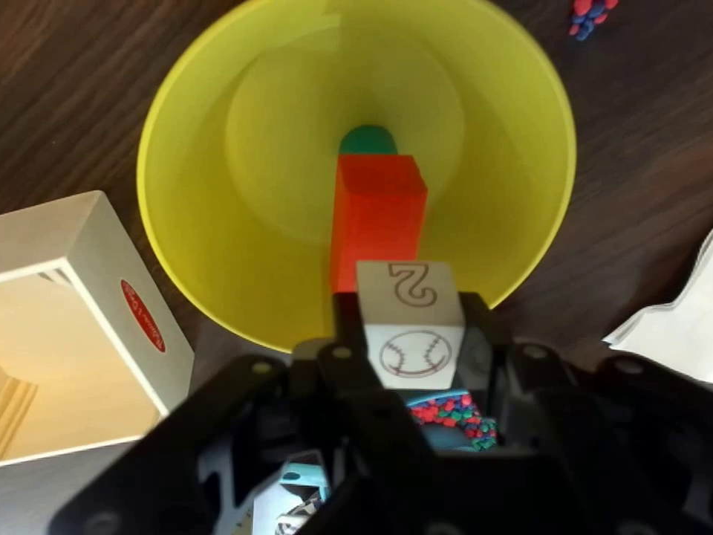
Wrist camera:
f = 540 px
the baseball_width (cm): 2.1
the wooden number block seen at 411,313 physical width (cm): 2.8
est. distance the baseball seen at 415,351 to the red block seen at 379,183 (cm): 6.7
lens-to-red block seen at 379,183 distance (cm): 19.3
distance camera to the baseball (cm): 15.4
